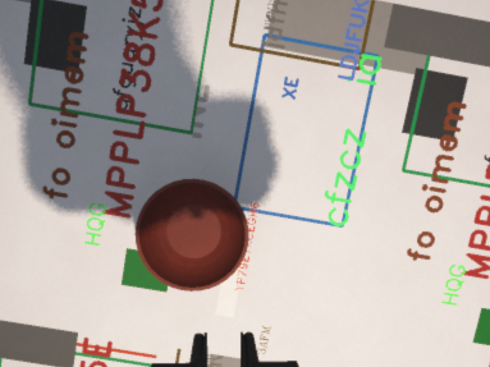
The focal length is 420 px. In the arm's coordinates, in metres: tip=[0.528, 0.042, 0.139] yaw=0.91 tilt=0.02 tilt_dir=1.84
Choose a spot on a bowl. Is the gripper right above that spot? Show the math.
Bowl: at (192, 234)
Going straight down, the gripper lands at: (219, 265)
Offset right in the picture ≈ -0.023 m
Offset up in the picture ≈ 0.025 m
Picture right, in the arm's axes = (cos(yaw), sin(yaw)) = (cos(0.91), sin(0.91)) = (0.614, 0.790)
Picture up, in the arm's axes = (-sin(yaw), cos(yaw)) = (-0.790, 0.614)
Move = offset right · picture right + offset up · picture up = -0.023 · (0.614, 0.790) + 0.025 · (-0.790, 0.614) = (-0.034, -0.003) m
Target = tip + move = (0.528, 0.042) + (-0.034, -0.003) = (0.494, 0.039) m
Length of the move = √((-0.034)² + (-0.003)²) = 0.034 m
Lined up (within 0.02 m)? 0.034 ≥ 0.02, so no
